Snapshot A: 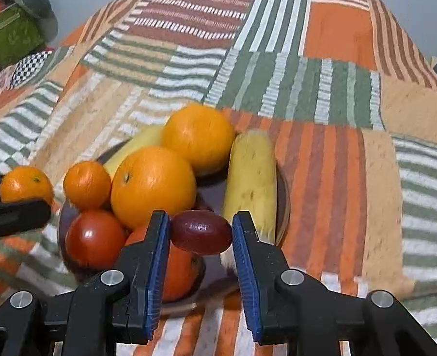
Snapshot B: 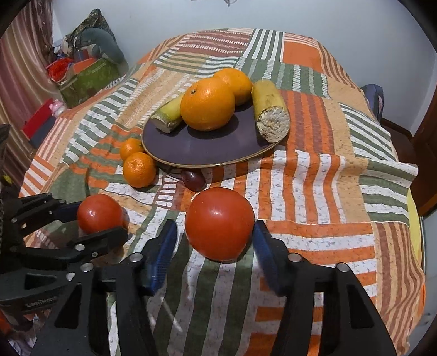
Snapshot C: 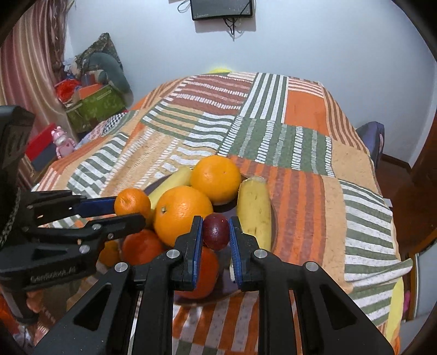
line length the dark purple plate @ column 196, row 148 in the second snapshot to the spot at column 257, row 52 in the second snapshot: 0.374 metres
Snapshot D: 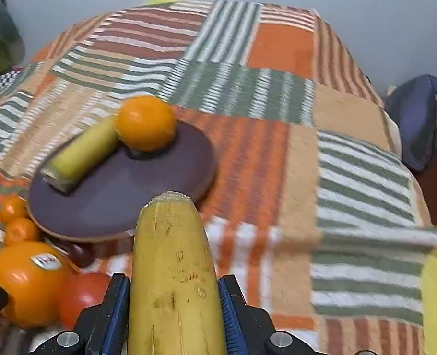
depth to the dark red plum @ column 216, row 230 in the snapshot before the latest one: 0.109 metres
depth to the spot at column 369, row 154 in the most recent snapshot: 0.329 metres
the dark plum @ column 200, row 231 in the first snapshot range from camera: 0.113 metres
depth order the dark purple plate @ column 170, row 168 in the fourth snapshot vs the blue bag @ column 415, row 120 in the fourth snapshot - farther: the blue bag
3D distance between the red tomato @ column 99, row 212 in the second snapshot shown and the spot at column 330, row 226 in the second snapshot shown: 0.200 metres
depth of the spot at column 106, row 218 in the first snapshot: 0.197 metres
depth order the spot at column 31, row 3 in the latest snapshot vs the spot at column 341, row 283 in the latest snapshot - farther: the spot at column 31, row 3 in the latest snapshot
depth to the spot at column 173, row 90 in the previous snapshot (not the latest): 0.415 metres
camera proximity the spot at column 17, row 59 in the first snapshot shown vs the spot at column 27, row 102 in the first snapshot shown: the spot at column 27, row 102 in the first snapshot shown
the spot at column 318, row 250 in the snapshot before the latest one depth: 0.154 metres
